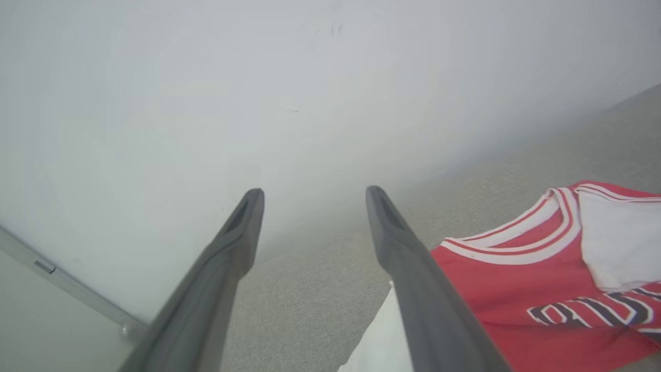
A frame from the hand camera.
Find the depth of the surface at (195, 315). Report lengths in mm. 59
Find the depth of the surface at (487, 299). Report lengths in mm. 259
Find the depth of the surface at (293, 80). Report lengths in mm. 410
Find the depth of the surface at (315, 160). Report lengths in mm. 489
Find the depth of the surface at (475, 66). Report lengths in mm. 449
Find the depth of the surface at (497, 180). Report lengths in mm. 406
